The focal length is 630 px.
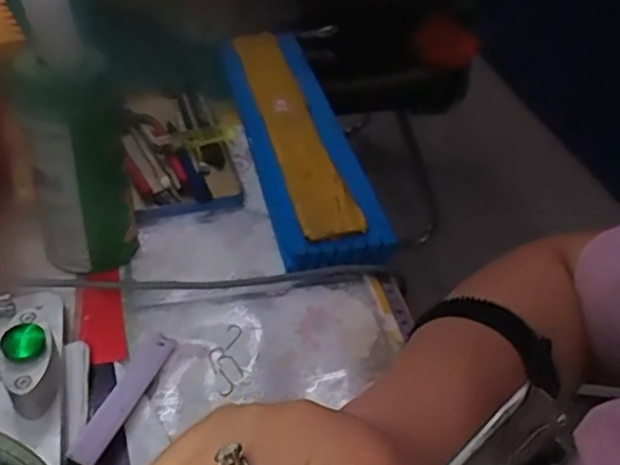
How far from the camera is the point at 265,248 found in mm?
471

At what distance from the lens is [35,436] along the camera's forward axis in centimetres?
32.6

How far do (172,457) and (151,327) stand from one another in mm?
236

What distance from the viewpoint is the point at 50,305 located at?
39.1 centimetres

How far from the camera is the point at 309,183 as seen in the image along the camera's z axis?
0.480 meters

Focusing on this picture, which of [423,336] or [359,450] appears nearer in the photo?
[359,450]

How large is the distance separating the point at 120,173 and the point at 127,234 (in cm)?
4.6

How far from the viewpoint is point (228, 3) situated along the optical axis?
0.667 metres

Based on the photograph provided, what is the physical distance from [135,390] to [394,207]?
3.262ft

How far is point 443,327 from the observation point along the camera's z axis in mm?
309

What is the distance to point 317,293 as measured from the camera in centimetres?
44.1

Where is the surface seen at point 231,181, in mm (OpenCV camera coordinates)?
(-66, -43, 524)

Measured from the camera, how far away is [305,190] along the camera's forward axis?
1.551 ft

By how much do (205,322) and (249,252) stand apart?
0.248 ft

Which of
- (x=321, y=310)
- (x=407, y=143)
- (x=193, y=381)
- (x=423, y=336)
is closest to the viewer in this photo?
(x=423, y=336)

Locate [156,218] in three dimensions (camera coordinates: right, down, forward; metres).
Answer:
(-0.120, -0.011, 0.485)

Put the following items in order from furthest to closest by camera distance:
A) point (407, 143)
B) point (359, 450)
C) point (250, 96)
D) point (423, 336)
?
point (407, 143)
point (250, 96)
point (423, 336)
point (359, 450)

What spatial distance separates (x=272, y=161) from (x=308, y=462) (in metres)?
0.376

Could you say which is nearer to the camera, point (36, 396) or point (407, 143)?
point (36, 396)

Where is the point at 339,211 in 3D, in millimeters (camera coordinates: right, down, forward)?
(21, -15, 455)

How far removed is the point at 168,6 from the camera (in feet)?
2.203

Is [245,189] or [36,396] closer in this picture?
[36,396]

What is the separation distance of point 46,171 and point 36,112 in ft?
0.130
